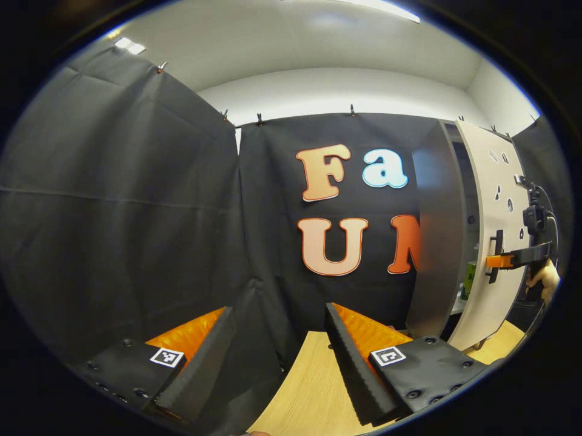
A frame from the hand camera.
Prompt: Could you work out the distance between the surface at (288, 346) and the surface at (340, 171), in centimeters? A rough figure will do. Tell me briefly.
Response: My estimate is 127 cm.

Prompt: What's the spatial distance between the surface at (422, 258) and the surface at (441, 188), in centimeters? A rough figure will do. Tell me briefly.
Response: They're about 34 cm apart.

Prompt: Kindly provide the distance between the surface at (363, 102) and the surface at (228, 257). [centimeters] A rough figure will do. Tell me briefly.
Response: Best guess: 133 cm.

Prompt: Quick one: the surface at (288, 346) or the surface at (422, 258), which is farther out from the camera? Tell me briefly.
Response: My answer is the surface at (288, 346).

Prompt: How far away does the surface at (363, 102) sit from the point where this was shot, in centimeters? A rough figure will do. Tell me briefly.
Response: Approximately 100 cm.

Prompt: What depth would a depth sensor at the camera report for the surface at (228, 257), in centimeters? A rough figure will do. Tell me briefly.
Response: I'd estimate 84 cm.

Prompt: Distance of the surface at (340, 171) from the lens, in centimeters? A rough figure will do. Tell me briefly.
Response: 95 cm from the camera.

